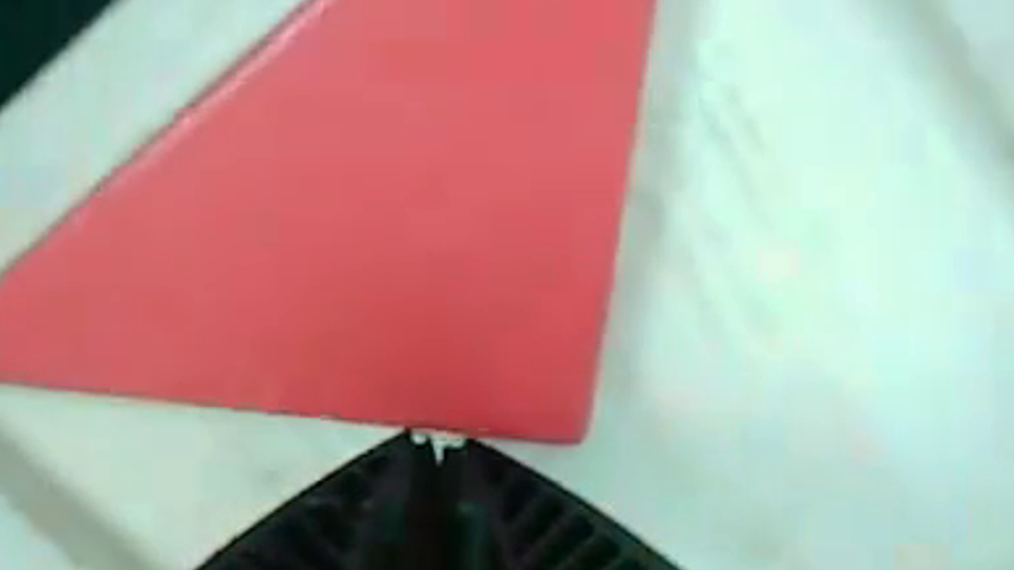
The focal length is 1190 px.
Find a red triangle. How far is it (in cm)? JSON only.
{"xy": [397, 151], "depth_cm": 11.2}
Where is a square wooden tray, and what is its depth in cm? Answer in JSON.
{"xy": [1004, 45], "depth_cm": 10.7}
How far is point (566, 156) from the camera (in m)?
0.11
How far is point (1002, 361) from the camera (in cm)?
12.5
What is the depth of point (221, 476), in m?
0.13
